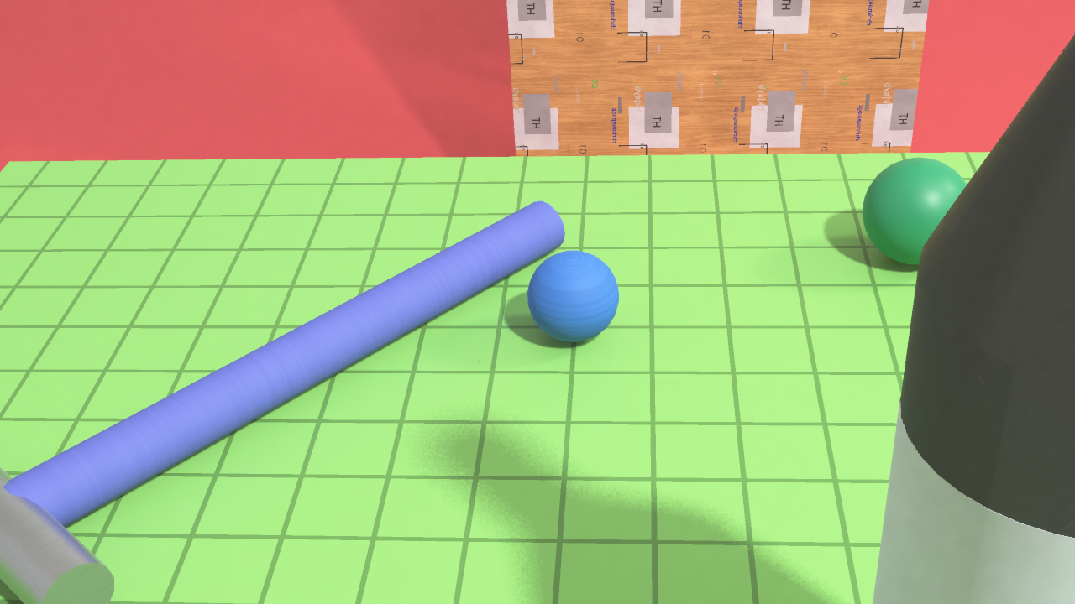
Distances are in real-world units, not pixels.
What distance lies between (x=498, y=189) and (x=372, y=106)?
6.003ft

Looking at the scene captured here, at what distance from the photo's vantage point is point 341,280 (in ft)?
2.079

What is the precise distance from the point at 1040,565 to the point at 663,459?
25.4 centimetres

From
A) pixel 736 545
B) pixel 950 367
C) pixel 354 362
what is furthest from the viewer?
pixel 354 362

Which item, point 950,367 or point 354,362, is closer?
point 950,367

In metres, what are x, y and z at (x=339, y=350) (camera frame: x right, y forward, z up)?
(-0.083, 0.556, -0.020)

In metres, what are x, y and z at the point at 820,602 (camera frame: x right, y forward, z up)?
(0.096, 0.449, -0.102)

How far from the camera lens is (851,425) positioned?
0.526 metres

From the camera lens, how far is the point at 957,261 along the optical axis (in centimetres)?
26.1

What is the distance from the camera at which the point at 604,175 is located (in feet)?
2.331

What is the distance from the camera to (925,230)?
593mm

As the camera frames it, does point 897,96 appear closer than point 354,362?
No

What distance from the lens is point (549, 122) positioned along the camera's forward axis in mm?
1870

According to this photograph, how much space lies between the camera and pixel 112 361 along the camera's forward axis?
58.6 cm

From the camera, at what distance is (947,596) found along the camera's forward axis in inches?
11.29

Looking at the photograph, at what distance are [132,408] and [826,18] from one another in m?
1.389

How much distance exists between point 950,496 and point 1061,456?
0.097 feet

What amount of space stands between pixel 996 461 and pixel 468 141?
2.117 metres

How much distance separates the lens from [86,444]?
0.497 meters

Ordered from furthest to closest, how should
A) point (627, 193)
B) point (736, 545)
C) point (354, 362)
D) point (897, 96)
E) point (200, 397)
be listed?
point (897, 96), point (627, 193), point (354, 362), point (200, 397), point (736, 545)

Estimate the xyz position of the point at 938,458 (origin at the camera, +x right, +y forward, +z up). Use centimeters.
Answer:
(8.3, 27.5, -3.2)

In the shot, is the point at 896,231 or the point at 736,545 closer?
the point at 736,545

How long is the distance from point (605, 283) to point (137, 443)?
0.656 feet
